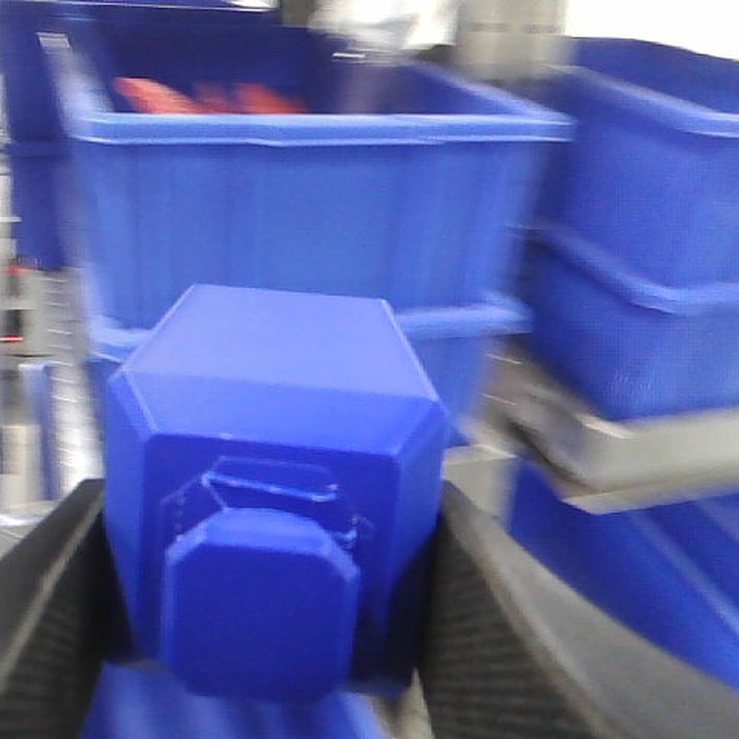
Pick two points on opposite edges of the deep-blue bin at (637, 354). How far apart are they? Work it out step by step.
Actual size: about 13.8 cm
Opposite edges: (621, 420), (656, 284)
Size in pixels = sqrt((656 - 621)^2 + (420 - 284)^2) = 140 px
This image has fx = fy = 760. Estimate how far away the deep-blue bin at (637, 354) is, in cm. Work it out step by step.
Depth = focal length * actual size / size in pixels = 760 * 13.8 / 140 = 74.9 cm
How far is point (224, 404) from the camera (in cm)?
9.9
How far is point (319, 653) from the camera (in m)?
0.099
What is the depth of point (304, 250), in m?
0.586
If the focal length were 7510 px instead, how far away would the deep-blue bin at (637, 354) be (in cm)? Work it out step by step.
Depth = focal length * actual size / size in pixels = 7510 * 13.8 / 140 = 740.3 cm
